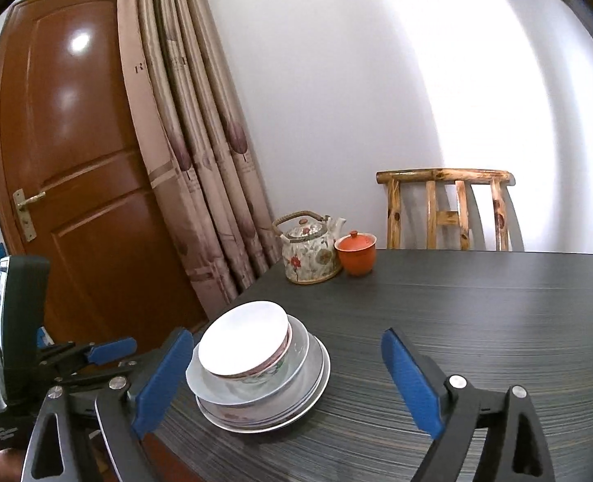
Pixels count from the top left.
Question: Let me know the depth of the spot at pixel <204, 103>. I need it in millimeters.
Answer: 804 mm

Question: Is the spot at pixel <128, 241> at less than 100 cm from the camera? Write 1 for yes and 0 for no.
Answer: 1

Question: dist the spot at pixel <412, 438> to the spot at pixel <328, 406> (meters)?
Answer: 0.111 m

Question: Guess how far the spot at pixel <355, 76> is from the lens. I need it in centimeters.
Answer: 63.7 cm

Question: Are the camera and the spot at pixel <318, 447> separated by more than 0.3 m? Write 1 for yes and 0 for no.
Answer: 0

